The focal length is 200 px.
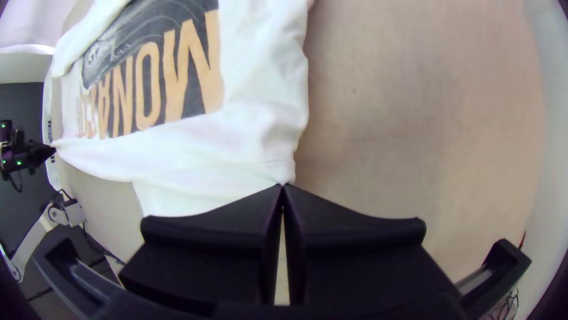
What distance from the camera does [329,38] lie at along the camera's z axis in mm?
145

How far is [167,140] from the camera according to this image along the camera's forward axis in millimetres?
177

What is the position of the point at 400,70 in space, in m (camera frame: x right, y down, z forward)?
(0.090, -0.051, 0.135)

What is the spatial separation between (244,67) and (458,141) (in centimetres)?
19.1

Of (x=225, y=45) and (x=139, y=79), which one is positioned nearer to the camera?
(x=225, y=45)

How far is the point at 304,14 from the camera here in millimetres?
137

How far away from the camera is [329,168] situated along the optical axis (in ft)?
0.51

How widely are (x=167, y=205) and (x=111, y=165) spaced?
0.11 meters

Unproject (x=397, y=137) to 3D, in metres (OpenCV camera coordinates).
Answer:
(0.087, 0.001, 0.140)

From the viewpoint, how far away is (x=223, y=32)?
16.1cm

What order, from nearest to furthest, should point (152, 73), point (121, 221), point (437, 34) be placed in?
point (437, 34) < point (152, 73) < point (121, 221)

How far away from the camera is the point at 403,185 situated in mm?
142

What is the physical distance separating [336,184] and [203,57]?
161 millimetres

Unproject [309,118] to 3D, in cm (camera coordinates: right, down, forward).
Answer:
(1.9, -1.3, 15.4)

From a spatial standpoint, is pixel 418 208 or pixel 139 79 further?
pixel 139 79

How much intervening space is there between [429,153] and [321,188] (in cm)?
9.5

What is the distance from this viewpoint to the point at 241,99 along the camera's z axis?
0.505 ft

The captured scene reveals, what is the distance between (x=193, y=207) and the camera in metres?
0.18

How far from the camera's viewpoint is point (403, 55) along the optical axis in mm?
132

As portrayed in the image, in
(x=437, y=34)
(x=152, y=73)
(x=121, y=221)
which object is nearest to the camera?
(x=437, y=34)

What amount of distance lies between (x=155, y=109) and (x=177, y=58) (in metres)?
0.06

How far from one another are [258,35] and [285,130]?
3.06 inches

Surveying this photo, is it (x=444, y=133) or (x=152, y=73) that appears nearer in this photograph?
(x=444, y=133)
